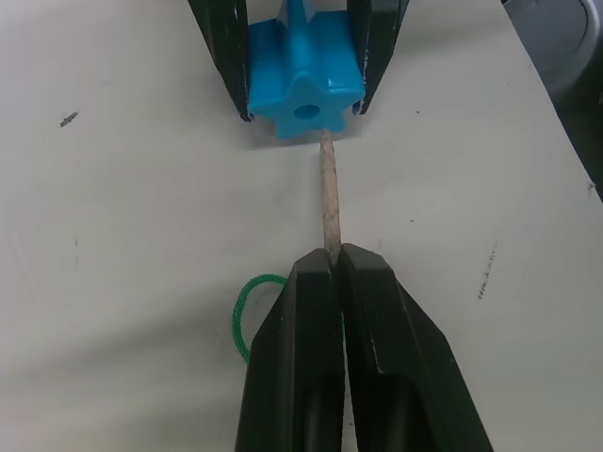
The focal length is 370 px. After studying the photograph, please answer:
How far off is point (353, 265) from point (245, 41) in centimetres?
6.9

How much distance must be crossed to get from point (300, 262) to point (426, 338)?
3.2 cm

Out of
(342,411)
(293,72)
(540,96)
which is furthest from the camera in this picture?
(540,96)

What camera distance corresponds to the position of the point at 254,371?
0.064 m

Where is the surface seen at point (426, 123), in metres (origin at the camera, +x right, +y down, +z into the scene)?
(0.044, -0.035, 0.130)

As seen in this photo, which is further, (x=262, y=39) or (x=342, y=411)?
(x=262, y=39)

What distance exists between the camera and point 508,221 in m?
0.119

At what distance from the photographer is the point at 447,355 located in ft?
0.208

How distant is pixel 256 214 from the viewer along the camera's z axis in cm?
12.5

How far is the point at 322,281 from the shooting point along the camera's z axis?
2.90 inches

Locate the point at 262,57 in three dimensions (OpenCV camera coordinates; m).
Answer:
(-0.012, -0.051, 0.112)

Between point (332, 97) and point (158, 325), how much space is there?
89 mm

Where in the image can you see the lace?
(236, 321)

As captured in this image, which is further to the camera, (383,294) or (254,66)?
(254,66)

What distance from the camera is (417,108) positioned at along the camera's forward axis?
0.132m

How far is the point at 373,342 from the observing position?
0.204ft

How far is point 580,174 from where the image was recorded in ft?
0.400
